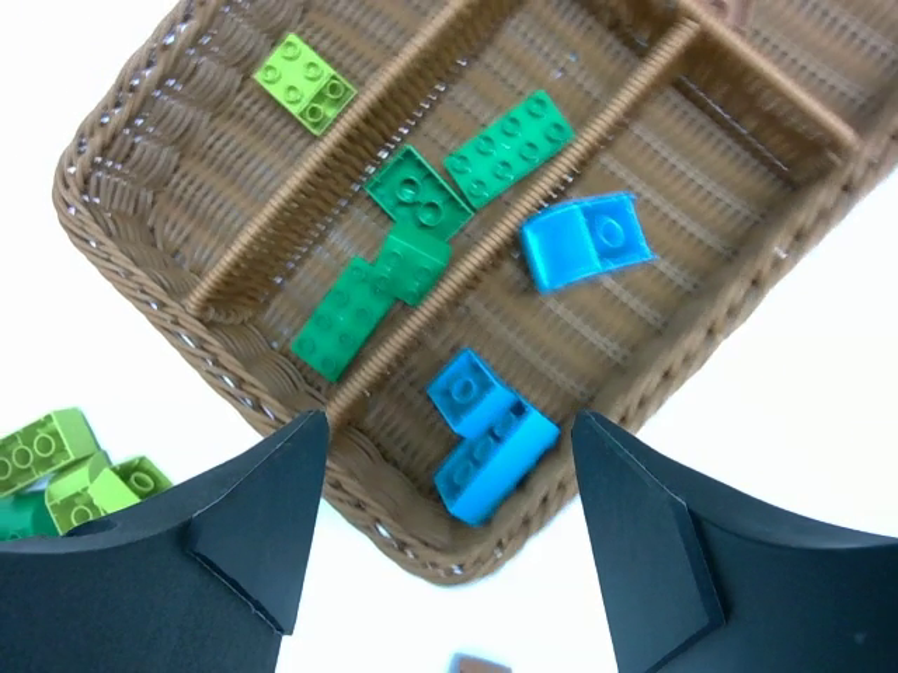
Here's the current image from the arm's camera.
Operator: As the camera sees it, on which side, left or right, is the small dark green lego located at column 357, row 302 free to be touched without a sideways swipe also catching the green brick located at column 531, row 132?
Robot: left
Operator: From the camera's view, would pushing the small dark green lego located at column 357, row 302 on its right side make it slide toward the green brick located at column 531, row 132?
Robot: no
